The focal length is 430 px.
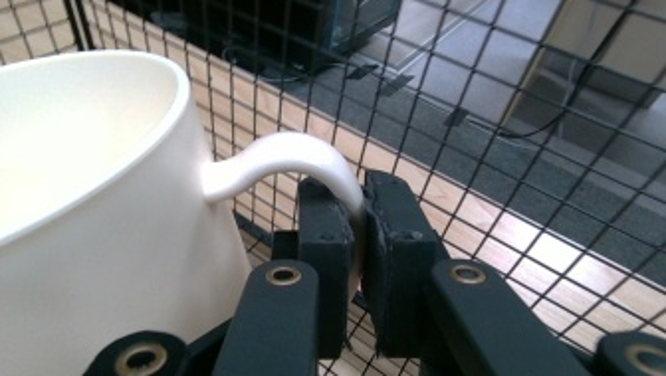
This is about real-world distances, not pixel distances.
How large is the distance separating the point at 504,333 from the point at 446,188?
22.5cm

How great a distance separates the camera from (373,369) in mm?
185

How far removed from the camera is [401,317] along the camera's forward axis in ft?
0.265

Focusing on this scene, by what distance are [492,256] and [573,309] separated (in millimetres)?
46

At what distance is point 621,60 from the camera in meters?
1.190

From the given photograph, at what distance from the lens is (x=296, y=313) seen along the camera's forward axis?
0.063m

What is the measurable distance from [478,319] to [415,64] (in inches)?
69.73

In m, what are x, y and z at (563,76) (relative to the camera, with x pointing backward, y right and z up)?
(-1.794, 0.946, 0.460)

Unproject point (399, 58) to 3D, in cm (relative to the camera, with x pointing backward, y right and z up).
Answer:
(-171.9, 26.3, 51.7)

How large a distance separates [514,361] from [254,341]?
0.108ft

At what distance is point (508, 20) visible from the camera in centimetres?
214.2

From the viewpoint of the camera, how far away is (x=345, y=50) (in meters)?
1.588

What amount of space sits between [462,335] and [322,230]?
33mm

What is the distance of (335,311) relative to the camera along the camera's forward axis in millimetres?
81

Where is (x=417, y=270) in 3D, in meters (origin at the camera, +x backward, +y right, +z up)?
(-0.079, 0.015, -0.015)

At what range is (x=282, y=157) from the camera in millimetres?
92

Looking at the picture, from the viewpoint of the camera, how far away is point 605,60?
120.9cm
